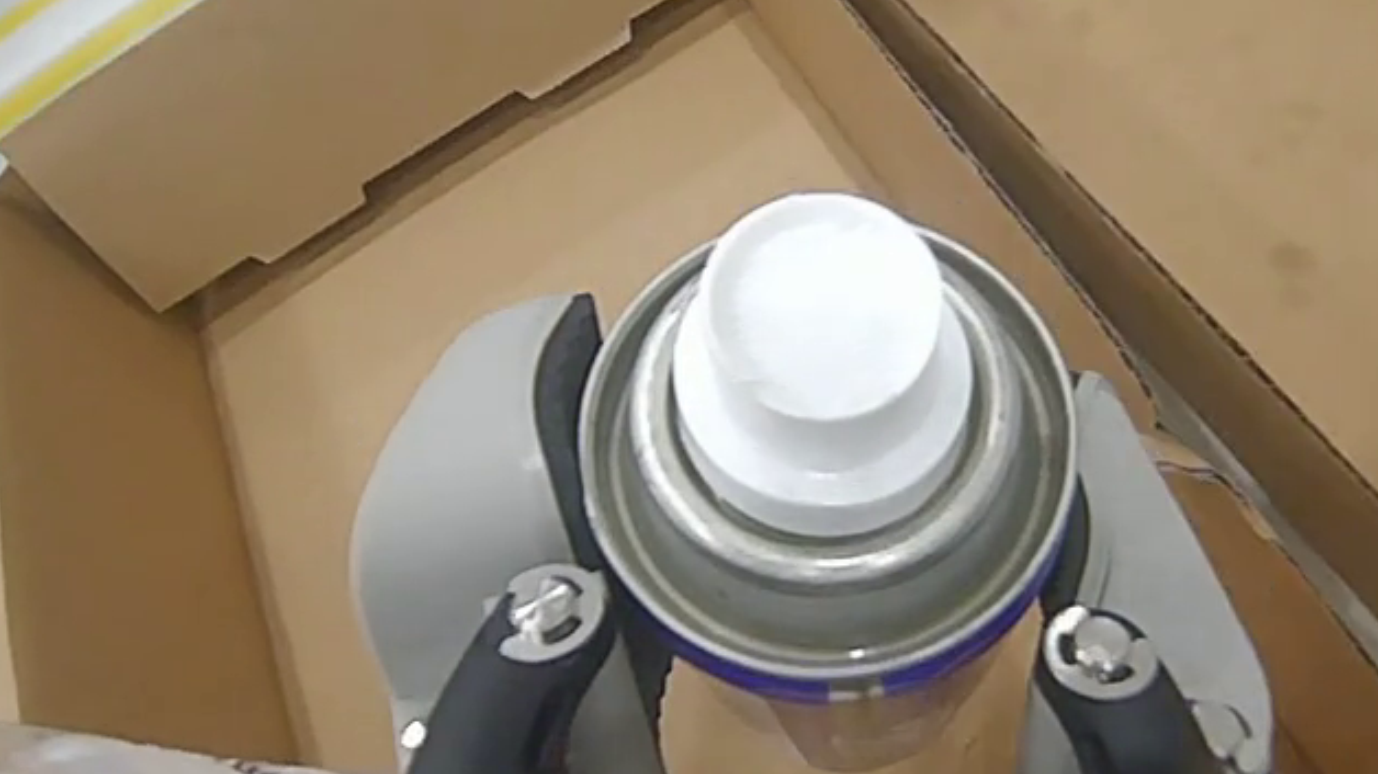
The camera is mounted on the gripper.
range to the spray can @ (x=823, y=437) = 0.086 metres
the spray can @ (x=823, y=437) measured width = 0.050 metres
